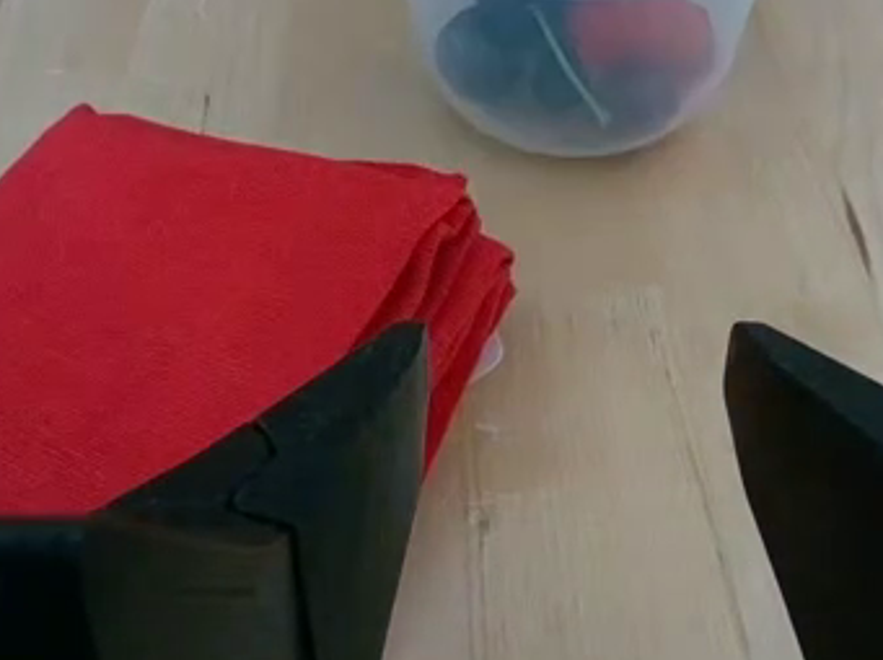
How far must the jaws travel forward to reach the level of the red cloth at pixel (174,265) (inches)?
1.8 inches ahead.
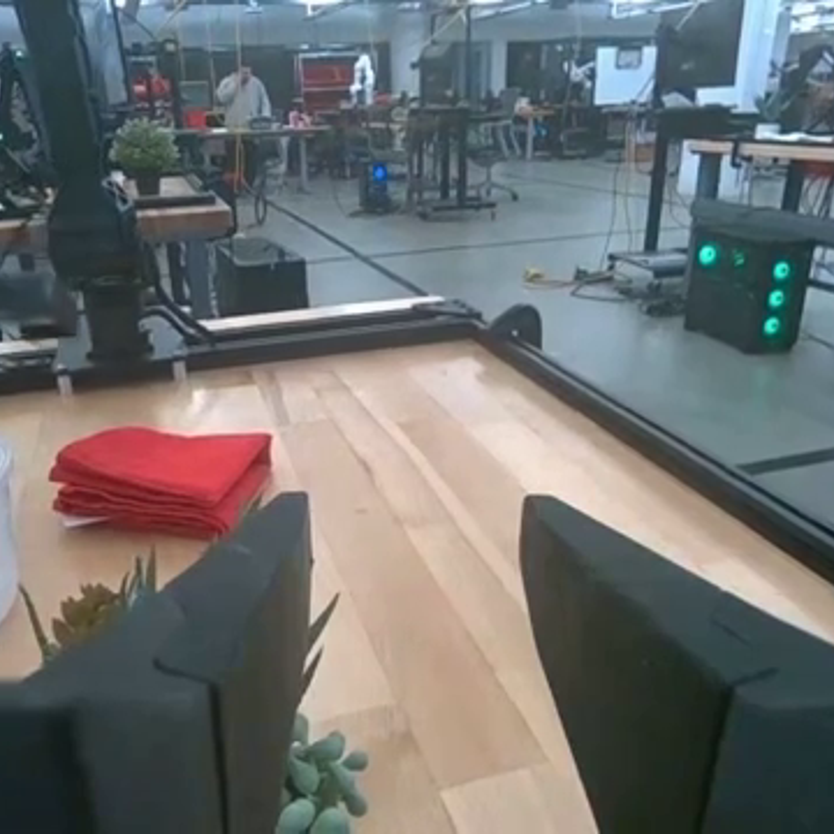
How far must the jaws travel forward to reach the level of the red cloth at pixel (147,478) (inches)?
13.4 inches ahead.
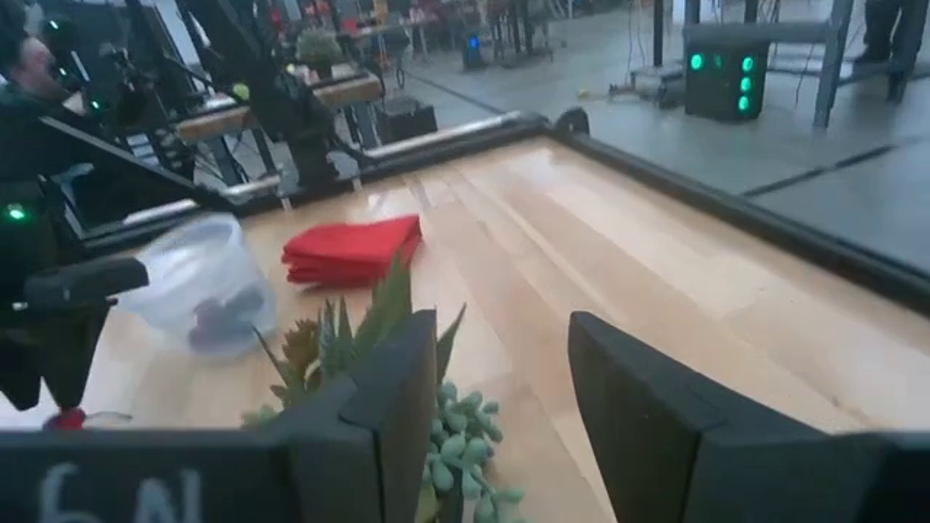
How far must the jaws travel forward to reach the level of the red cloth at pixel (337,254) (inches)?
13.4 inches ahead.
